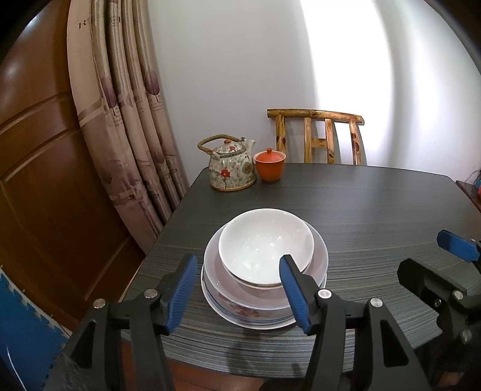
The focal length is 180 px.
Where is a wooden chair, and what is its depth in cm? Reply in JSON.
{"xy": [329, 140], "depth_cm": 62.9}
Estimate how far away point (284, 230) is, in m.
0.223
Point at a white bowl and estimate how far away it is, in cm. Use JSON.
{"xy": [265, 244], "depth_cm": 21.7}
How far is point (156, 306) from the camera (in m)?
0.067
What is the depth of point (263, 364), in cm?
16.0
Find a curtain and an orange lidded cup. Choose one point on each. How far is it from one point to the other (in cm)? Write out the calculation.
Curtain: pixel (126, 114), depth: about 56.4 cm
Orange lidded cup: pixel (269, 165), depth: about 46.2 cm
Gap in the image plane: about 58.2 cm
Depth gap = 56.4 - 46.2 = 10.2 cm
Total distance = sqrt(gap in the image plane^2 + depth gap^2) = sqrt(58.2^2 + 10.2^2) = 59.1 cm
